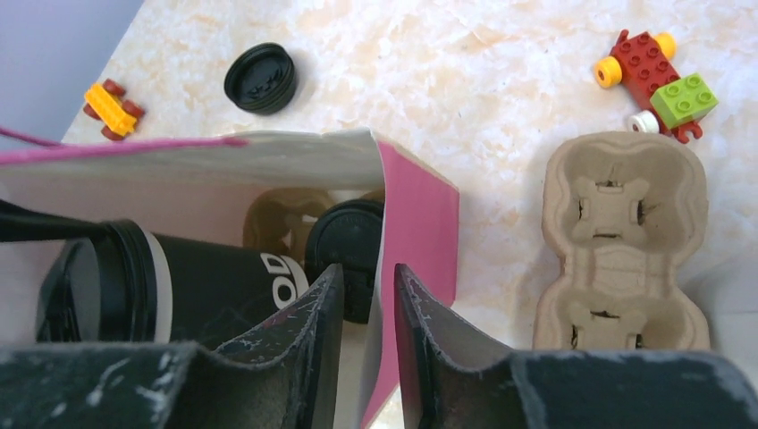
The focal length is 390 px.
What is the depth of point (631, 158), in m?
0.299
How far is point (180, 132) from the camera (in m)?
0.543
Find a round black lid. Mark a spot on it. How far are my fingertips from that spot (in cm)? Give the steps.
Where the fingertips would meet: at (369, 270), depth: about 14.9 cm
Round black lid: at (261, 75), depth: about 49.6 cm
Forward = object depth - fingertip depth = 49.6 - 14.9 = 34.7 cm
Right of the fingertips: about -14.8 cm
Down from the fingertips: about -20.3 cm
Distance = sqrt(forward^2 + right^2 + down^2) = sqrt(34.7^2 + (-14.8)^2 + (-20.3)^2) = 42.8 cm
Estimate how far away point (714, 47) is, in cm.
36.0
